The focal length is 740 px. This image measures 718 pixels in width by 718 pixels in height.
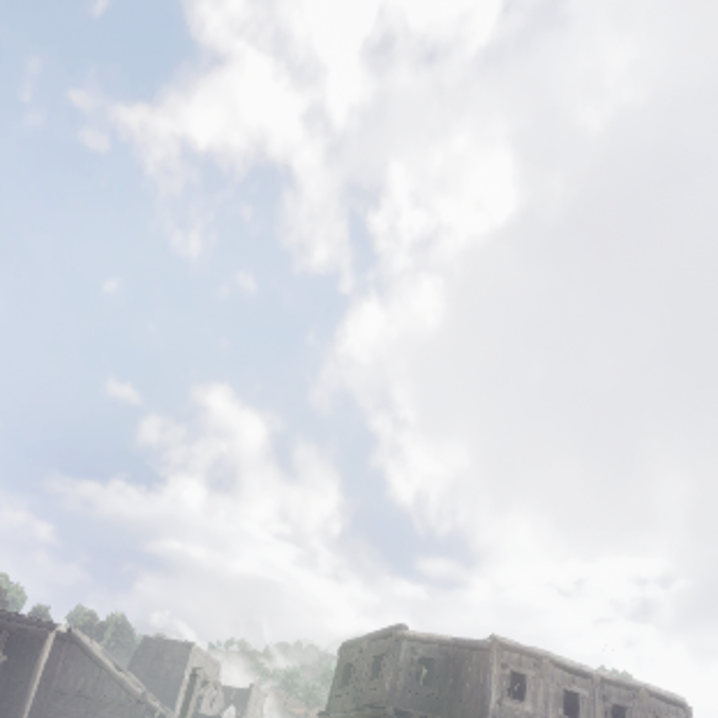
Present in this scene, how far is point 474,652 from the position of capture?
24.8m

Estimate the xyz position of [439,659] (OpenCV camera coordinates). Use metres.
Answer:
(2.88, 10.93, 25.37)

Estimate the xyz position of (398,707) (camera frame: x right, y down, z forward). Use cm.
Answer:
(131, 1190, 2355)

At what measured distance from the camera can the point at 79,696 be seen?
35.2 metres

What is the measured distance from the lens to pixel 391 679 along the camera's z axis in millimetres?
24138

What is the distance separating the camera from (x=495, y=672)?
23.6m

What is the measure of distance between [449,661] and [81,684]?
21202 millimetres

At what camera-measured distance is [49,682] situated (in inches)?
1401

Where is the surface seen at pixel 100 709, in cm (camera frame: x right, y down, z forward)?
(-1320, 1806, 3490)

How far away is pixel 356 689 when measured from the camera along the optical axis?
25.9 metres

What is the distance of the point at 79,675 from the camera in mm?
35888

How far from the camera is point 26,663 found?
118 ft

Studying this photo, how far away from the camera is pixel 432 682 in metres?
24.8
